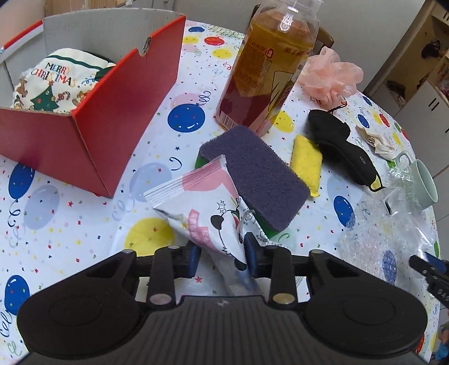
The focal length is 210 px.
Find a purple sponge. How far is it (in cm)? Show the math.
Location: (265, 181)
Edge pixels: (214, 138), (294, 216)
Size in the image = √((294 - 214)² + (216 - 138)²) = 112 px
True size ≈ 10.5 cm
Distance from the camera = focal length · true size / size in the image = 210 · 10.5 / 112 = 19.7 cm
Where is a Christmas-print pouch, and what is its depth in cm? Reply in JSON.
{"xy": [61, 80], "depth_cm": 17.4}
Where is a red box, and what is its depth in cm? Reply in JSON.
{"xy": [84, 148], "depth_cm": 11.1}
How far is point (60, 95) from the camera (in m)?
0.177
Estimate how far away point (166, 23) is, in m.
0.199
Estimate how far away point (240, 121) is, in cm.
22.2
